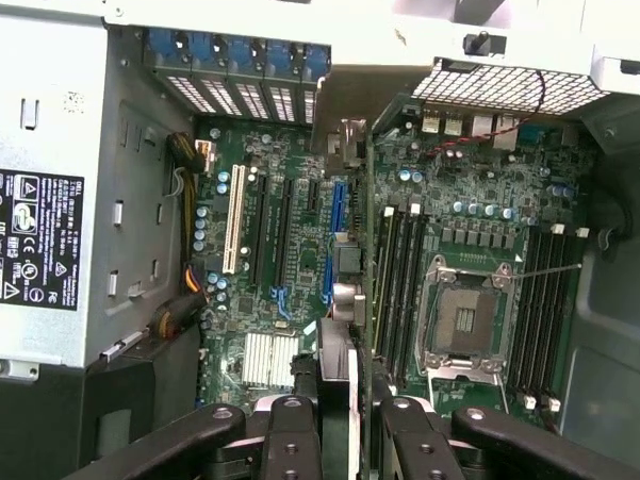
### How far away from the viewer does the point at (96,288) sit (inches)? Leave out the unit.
8.1

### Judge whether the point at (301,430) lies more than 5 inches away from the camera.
no

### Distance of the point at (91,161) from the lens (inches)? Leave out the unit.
7.7

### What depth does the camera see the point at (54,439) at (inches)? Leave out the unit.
7.8

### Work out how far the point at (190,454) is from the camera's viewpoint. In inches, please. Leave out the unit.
3.4

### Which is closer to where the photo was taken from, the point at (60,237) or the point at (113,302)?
point at (60,237)

